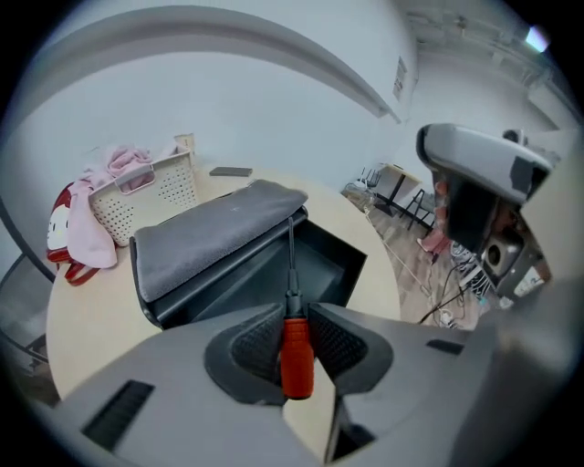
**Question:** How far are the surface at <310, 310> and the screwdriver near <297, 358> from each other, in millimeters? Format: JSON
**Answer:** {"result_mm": 44}

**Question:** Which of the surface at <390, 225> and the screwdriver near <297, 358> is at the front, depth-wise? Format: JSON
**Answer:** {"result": "screwdriver near <297, 358>"}

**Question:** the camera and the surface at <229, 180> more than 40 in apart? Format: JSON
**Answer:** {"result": false}

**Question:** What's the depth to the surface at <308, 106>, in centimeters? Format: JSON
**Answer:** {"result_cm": 74.6}

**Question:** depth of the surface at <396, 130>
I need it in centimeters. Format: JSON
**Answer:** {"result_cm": 158.5}

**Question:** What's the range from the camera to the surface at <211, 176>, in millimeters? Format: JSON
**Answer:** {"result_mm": 453}

